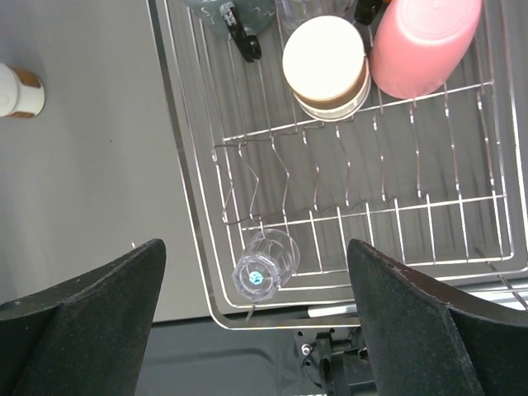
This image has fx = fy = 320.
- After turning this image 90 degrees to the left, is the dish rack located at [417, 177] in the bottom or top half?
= top
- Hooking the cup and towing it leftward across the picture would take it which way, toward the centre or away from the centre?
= toward the centre
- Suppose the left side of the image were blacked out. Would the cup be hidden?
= no
